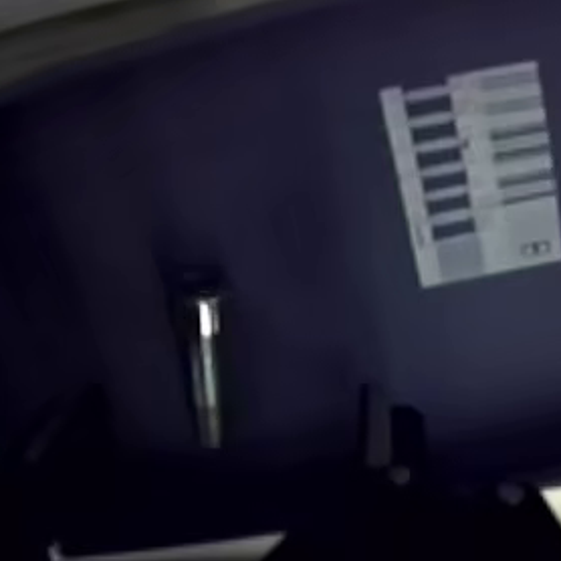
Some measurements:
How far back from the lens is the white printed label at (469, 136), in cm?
approximately 17.0cm
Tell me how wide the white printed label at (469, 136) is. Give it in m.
approximately 0.036m
